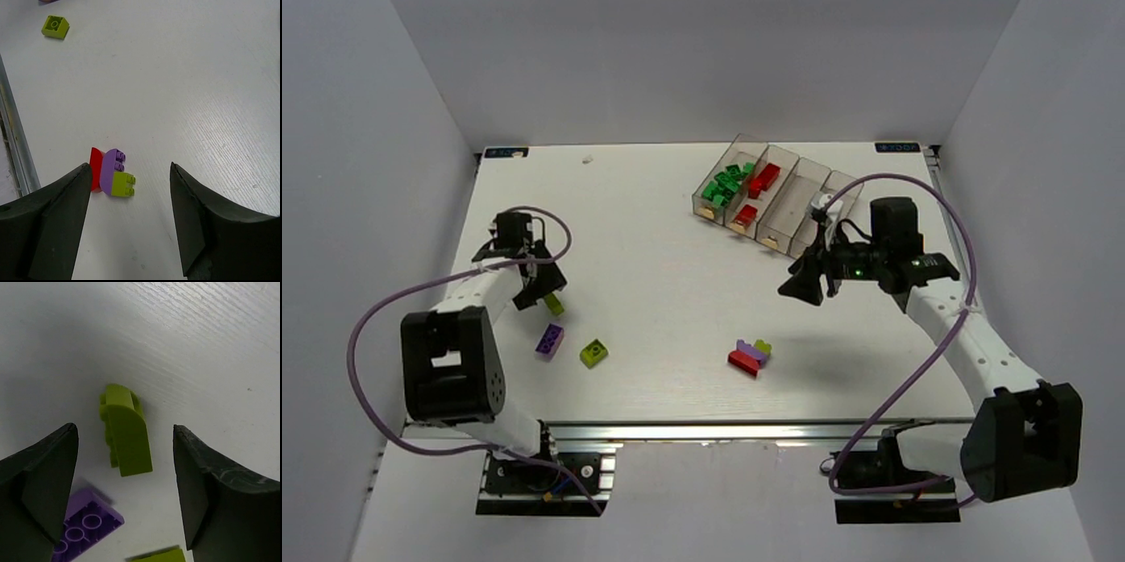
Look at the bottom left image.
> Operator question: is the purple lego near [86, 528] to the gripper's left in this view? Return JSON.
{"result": true}
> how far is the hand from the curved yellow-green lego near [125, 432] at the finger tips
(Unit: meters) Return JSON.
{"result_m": 0.003}
